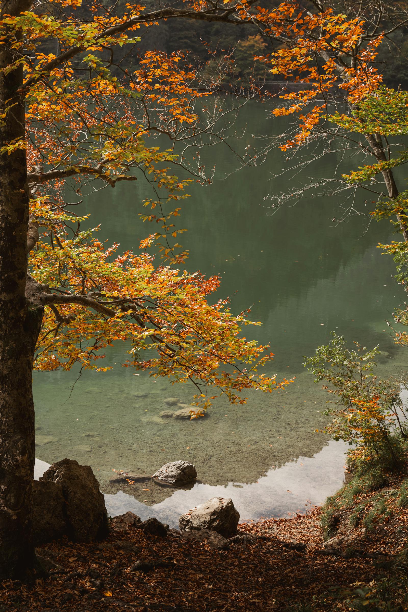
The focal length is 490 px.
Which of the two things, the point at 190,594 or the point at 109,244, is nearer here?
the point at 190,594

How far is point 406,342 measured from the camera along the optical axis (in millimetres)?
8766

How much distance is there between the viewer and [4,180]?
13.4 feet

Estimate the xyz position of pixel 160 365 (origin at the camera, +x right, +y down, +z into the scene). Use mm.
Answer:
(-512, 696, 5793)

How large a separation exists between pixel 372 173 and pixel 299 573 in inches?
229

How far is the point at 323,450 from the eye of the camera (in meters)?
10.1

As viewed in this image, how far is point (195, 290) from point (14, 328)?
94.5 inches

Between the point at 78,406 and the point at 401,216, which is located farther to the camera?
the point at 78,406

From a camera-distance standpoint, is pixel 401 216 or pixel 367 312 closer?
pixel 401 216

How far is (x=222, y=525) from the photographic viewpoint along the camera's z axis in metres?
6.88

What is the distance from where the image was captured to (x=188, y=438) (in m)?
10.3

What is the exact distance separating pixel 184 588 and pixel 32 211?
4454 millimetres

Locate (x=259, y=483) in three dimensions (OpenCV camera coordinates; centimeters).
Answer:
(101, 325, 904)

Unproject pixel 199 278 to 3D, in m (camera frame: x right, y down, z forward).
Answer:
(-0.08, -0.45, 8.00)

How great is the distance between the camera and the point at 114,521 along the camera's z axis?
6.37 meters

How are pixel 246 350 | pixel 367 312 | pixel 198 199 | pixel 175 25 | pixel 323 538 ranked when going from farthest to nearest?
pixel 175 25, pixel 198 199, pixel 367 312, pixel 323 538, pixel 246 350

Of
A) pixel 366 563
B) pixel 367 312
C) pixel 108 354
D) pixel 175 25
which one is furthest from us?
pixel 175 25

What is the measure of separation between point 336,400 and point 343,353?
15.3 feet

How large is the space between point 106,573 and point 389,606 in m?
2.38

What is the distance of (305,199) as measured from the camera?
3128 centimetres

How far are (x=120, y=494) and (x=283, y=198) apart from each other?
23.2 feet

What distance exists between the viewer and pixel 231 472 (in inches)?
365

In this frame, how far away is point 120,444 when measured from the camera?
997 centimetres
